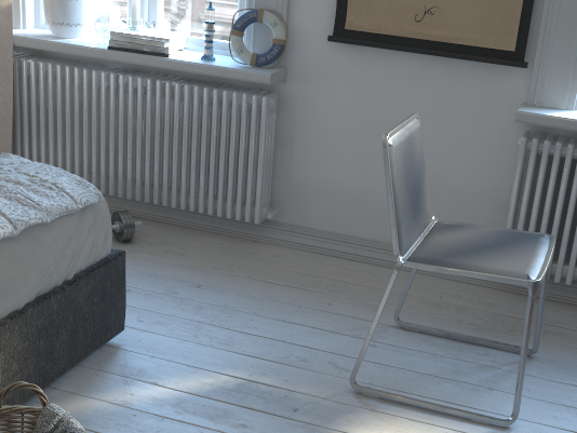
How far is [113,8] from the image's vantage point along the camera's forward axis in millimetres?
4326

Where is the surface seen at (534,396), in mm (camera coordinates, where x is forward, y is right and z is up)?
(2993, 782, -573)

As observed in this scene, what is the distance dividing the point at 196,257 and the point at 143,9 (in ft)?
3.69

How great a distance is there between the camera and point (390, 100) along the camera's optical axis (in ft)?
12.7

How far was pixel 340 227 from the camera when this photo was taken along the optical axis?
409 cm

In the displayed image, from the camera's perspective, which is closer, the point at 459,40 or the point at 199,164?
the point at 459,40

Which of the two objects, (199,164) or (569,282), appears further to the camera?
(199,164)

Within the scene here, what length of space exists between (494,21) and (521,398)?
57.1 inches

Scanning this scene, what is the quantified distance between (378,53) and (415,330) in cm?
114

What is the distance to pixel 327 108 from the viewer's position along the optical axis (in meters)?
3.97

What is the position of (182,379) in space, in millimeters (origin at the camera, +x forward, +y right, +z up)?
(2933, -327, -502)

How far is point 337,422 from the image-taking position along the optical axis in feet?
9.03

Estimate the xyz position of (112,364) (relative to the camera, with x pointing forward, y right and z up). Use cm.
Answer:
(299, -55, -46)

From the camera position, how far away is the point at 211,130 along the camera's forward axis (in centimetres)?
408

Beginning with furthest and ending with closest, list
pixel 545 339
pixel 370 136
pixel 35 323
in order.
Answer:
pixel 370 136, pixel 545 339, pixel 35 323

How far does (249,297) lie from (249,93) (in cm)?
88

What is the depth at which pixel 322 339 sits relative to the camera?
3.28 m

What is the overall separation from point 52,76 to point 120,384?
1.82 metres

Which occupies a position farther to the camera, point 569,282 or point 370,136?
point 370,136

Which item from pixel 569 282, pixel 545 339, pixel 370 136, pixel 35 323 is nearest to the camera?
pixel 35 323

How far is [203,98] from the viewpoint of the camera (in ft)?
13.1

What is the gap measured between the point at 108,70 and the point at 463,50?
4.94ft

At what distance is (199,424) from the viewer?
8.81 ft
